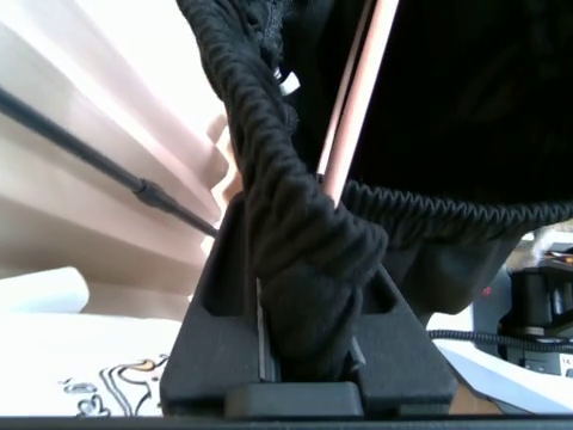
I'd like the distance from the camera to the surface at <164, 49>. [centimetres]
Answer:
99.9 cm
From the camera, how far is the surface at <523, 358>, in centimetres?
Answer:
86.2 cm
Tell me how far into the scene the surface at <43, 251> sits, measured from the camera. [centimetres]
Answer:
66.5 cm
